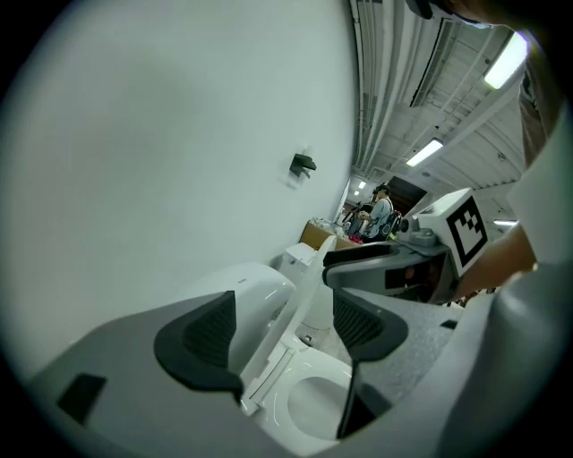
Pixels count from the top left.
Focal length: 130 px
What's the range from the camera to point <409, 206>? About 361.6 centimetres.
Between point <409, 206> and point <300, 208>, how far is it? It comes to 477.0 centimetres.
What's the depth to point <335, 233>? Maybe 155.0 centimetres.
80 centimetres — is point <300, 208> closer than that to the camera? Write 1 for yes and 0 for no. 0
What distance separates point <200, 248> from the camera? Roughly 42.4 centimetres.
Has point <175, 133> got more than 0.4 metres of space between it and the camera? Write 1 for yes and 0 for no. 0
